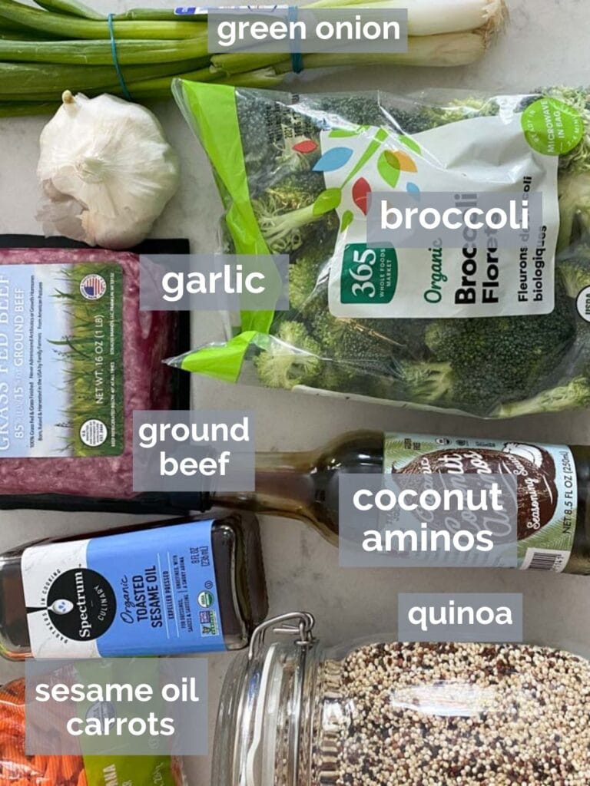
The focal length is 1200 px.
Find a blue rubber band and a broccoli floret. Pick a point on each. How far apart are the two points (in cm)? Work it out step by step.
Blue rubber band: pixel (117, 58), depth ≈ 47.4 cm
Broccoli floret: pixel (502, 354), depth ≈ 44.3 cm
Difference across the image ≈ 18.9 cm
Depth difference = 47.4 - 44.3 = 3.1 cm
Total distance = √(difference across the image² + depth difference²) = √(18.9² + 3.1²) = 19.2 cm
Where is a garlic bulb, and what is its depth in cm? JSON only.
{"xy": [104, 170], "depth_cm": 46.0}
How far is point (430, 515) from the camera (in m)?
0.451
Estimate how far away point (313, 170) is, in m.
0.440
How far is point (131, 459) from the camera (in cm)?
47.3
